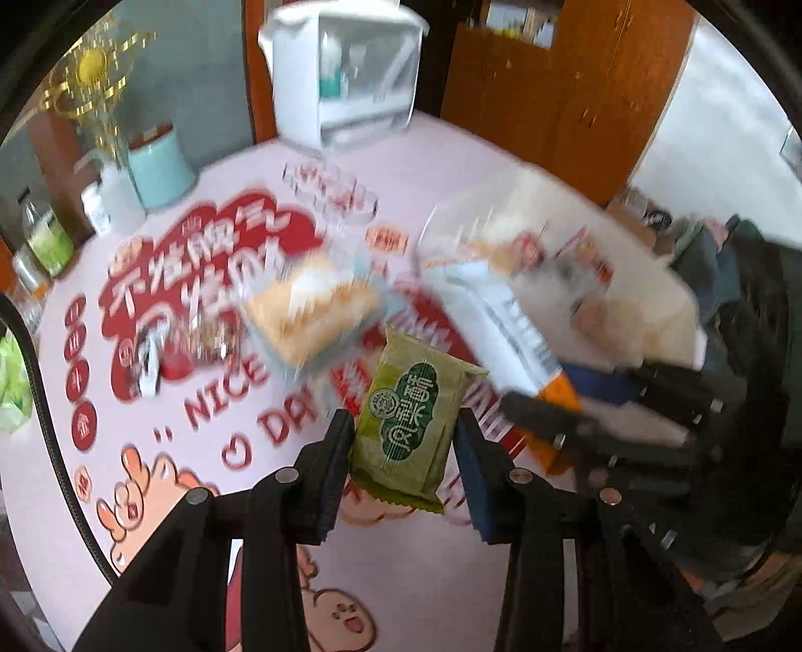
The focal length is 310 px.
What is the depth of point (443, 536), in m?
0.21
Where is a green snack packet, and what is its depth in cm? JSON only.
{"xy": [413, 416], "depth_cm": 10.7}
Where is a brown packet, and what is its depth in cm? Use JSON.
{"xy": [200, 341], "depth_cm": 24.3}
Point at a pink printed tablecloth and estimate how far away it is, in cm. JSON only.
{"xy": [151, 391], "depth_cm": 22.9}
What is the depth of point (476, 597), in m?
0.18
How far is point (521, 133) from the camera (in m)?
1.51
